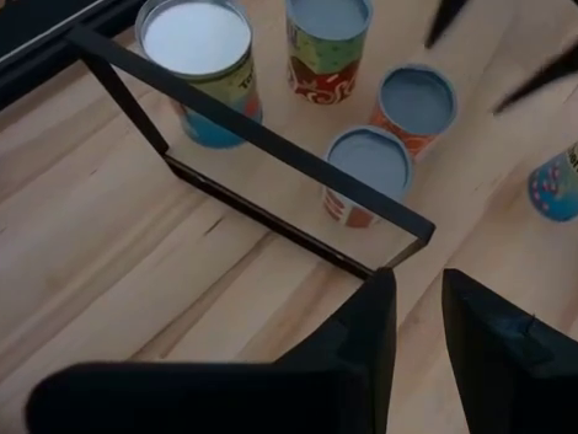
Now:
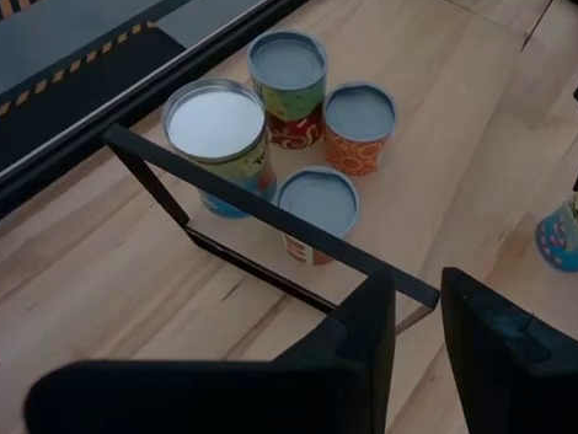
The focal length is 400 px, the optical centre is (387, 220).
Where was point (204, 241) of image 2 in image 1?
[185, 171]
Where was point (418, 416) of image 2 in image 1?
[401, 354]
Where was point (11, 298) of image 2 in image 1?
out of view
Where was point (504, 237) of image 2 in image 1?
[496, 185]
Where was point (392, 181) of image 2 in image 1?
hidden
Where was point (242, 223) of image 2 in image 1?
[226, 153]
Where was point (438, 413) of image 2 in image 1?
[421, 353]
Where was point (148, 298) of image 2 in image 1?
[125, 229]
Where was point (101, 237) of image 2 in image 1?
[72, 163]
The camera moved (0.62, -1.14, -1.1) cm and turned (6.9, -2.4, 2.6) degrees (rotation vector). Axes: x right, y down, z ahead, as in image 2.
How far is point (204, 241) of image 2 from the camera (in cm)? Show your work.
Match in image 1: (185, 171)
Lens distortion: small
Without the rotation = (185, 171) rotated by (-6.9, 2.4, -2.6) degrees = (206, 228)
Shift in y = 228 − 241 = -13 px
Pixels from centre = 228 − 220 = 8 px
Depth = (focal length × move down − pixels from centre × move ahead) / shift = (400 × (-1.14) − 8 × (-1.1)) / (-13) = (-456 − (-8.8)) / (-13) = -447.2 / (-13) = 34.4 cm
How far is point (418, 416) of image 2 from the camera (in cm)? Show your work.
Match in image 1: (401, 354)
Lens distortion: small
Without the rotation = (401, 354) rotated by (-6.9, 2.4, -2.6) degrees = (426, 409)
Shift in x = 426 − 418 = 8 px, too small to triangulate
Estimated depth ≈ 35.0 cm
